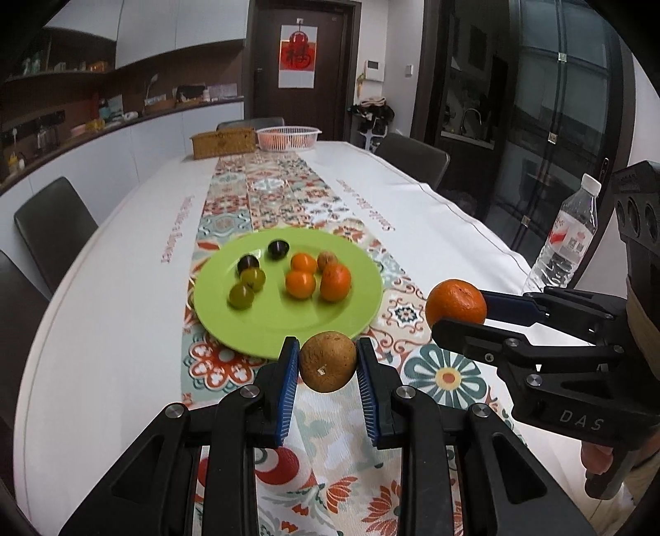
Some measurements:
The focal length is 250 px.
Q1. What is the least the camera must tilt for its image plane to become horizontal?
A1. 52°

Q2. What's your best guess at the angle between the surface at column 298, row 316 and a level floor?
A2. 1°

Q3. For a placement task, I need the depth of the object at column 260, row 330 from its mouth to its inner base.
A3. 1.7 centimetres

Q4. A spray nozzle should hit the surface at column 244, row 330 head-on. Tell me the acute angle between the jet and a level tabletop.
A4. 69°

